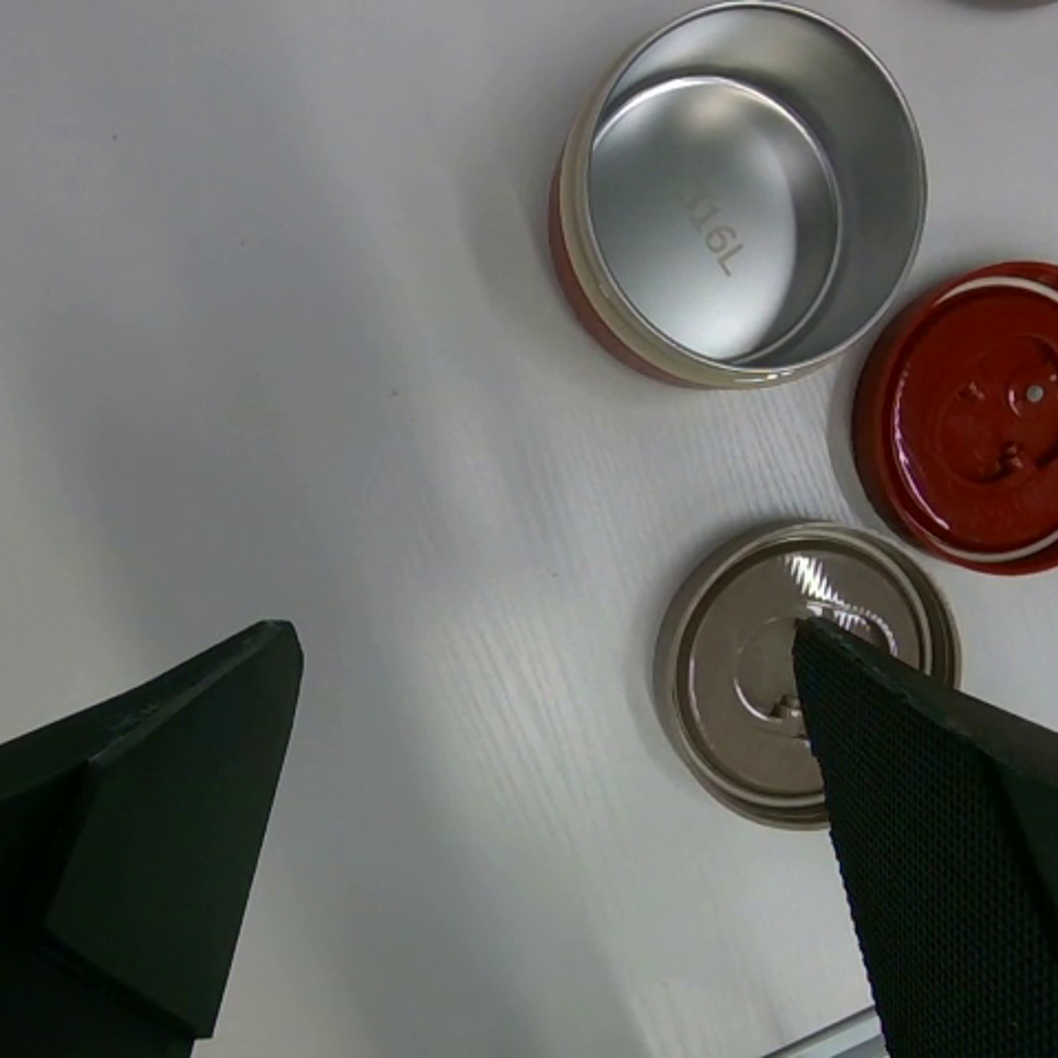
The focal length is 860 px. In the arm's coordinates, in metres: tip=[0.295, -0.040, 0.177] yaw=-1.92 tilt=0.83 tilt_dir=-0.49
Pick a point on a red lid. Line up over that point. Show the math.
Red lid: pixel (1003, 397)
Where the gripper would land: (479, 561)
Error right in the picture ≈ 0.202 m
Error up in the picture ≈ 0.060 m
Picture right, in the arm's axes = (cos(yaw), sin(yaw)) = (cos(-1.92), sin(-1.92)) = (-0.342, -0.940)
Picture up, in the arm's axes = (-sin(yaw), cos(yaw)) = (0.940, -0.342)
Move = error right × picture right + error up × picture up = 0.202 × (-0.342, -0.940) + 0.060 × (0.940, -0.342) = (-0.013, -0.210) m
Target = tip + move = (0.295, -0.040) + (-0.013, -0.210) = (0.282, -0.250) m
Length of the move = √((-0.013)² + (-0.210)²) = 0.210 m
Lined up before the move (within 0.02 m)? 0.210 ≥ 0.02, so no
